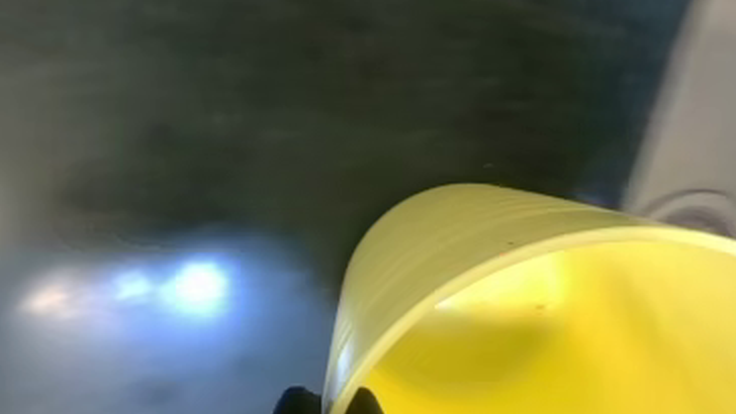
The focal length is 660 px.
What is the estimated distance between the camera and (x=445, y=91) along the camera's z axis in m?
0.163

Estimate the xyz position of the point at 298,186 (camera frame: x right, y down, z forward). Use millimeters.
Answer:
(-17, -5, 157)

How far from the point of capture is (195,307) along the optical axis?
0.156 m

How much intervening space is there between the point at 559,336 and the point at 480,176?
0.144ft

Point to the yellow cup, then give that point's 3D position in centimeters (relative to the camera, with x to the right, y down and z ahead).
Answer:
(609, 392), at (5.2, 4.1, 14.9)

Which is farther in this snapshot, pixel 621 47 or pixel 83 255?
pixel 621 47

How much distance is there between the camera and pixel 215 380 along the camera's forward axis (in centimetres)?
16.2

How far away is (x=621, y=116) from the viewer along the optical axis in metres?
0.179

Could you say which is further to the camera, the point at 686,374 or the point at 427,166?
the point at 427,166

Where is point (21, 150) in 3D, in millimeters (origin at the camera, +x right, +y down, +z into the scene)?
(-76, -12, 135)

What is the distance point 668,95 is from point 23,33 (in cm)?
15.8

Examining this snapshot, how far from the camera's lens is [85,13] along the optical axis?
134 mm

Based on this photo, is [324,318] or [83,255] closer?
[83,255]

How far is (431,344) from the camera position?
6.62 inches

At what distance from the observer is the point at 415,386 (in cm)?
16.1

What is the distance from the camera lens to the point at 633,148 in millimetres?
182

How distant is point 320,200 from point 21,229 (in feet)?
0.227
